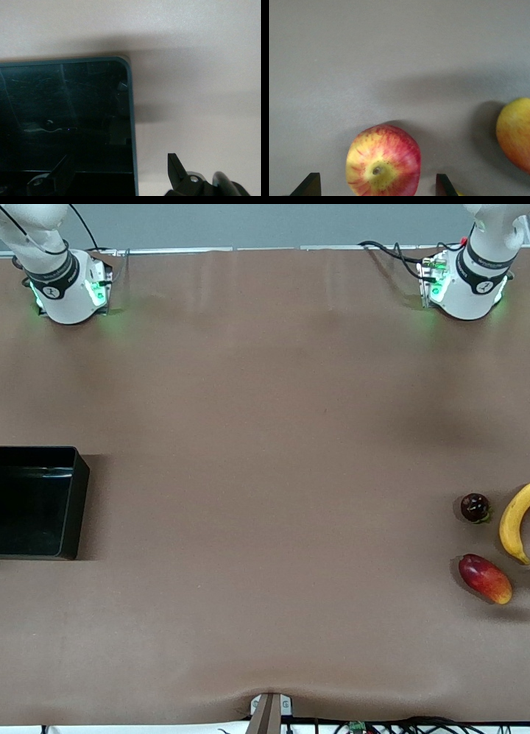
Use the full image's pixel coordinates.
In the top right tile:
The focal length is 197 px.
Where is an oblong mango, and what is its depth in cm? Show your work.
Pixel: (525, 138)
Edges: (523, 98), (523, 170)
Size in pixels = 170 - 98 = 72 px
Real size ~ 6.5 cm
Distance from the camera = focal length * real size / size in pixels = 197 * 6.5 / 72 = 17.8 cm
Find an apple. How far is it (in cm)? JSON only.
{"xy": [383, 166], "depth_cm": 16.4}
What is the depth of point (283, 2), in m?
0.223
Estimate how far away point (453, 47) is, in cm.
20.7
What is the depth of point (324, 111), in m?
0.226
